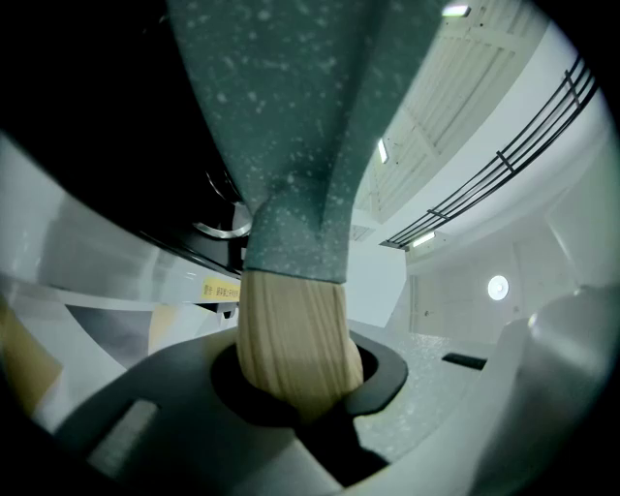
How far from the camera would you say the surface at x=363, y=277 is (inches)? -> Looks like 127.8 inches.
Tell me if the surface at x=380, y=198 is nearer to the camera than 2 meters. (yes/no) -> no
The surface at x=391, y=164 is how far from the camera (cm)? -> Around 274.9 centimeters.
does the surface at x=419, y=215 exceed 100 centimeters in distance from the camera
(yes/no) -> yes
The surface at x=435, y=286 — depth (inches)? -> The depth is 150.4 inches.
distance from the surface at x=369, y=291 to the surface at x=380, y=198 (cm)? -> About 222.3 centimeters, straight-line.
